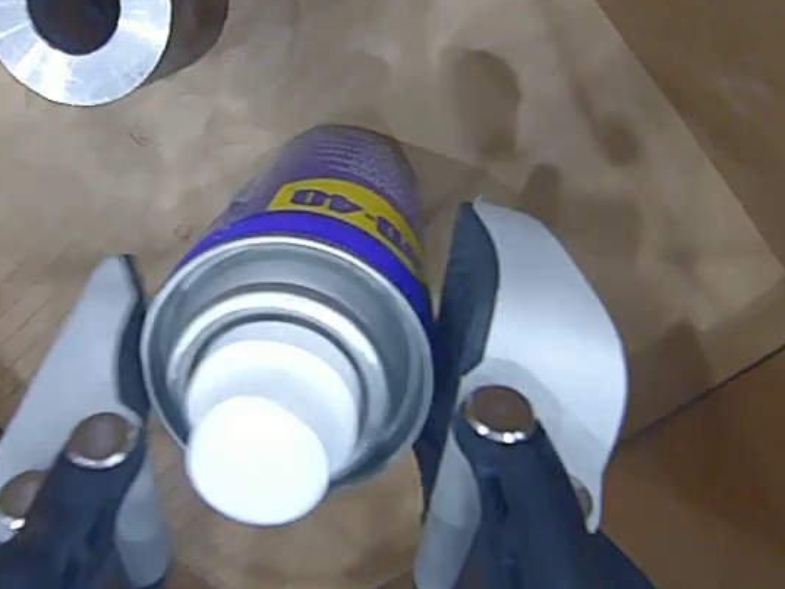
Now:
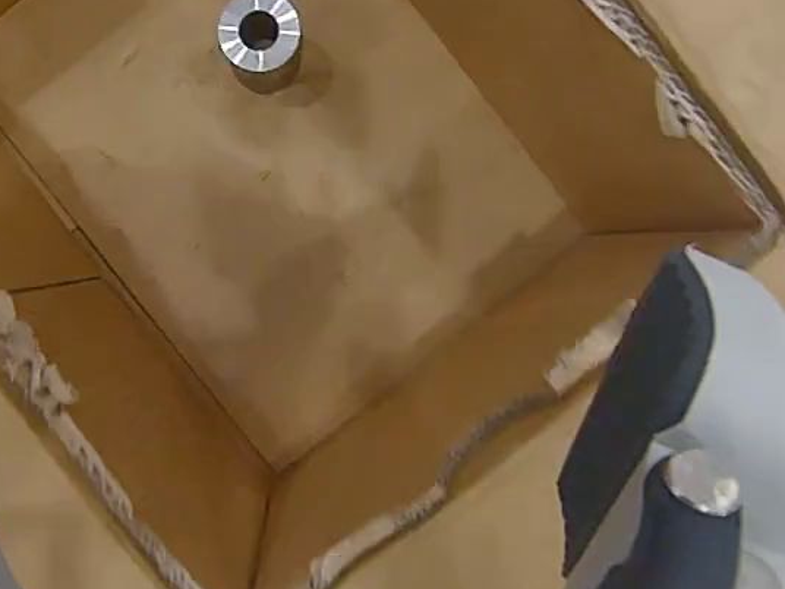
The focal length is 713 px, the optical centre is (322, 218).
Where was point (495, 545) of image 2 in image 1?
out of view
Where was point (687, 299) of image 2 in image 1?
on the gripper
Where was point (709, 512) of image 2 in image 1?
on the gripper
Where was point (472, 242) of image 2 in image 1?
hidden
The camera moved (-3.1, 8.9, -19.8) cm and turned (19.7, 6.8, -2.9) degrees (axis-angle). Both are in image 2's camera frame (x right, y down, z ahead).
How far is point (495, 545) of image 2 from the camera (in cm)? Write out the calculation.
Same point in image 1: out of view, so can't triangulate
Estimated depth ≈ 22.1 cm
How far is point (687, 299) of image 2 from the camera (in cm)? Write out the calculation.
Same point in image 1: it moves with the camera, so can't triangulate
Estimated depth ≈ 8.9 cm
